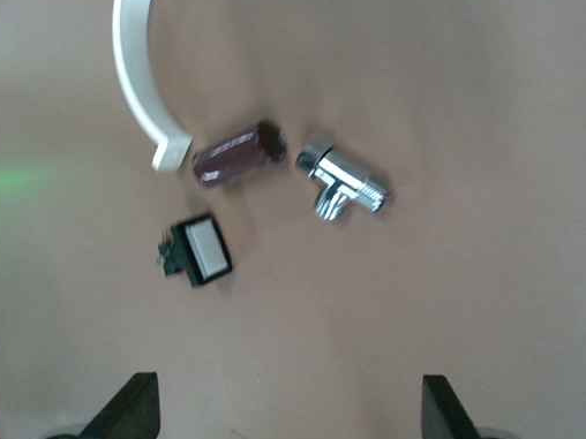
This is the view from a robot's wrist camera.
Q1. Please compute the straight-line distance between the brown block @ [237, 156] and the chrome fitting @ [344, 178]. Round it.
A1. 3 in

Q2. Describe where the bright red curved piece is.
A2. The curved piece is white rather than red, and it is at the top of the picture, left of center.

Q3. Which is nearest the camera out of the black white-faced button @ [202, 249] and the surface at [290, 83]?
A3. I'd say the surface at [290, 83].

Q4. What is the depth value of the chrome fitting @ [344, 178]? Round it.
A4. Maybe 11 in.

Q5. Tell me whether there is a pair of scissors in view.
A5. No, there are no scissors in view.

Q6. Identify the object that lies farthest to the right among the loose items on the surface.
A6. It is a shiny chrome T-shaped pipe fitting or valve.

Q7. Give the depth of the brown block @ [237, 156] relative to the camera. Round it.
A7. Roughly 12 in.

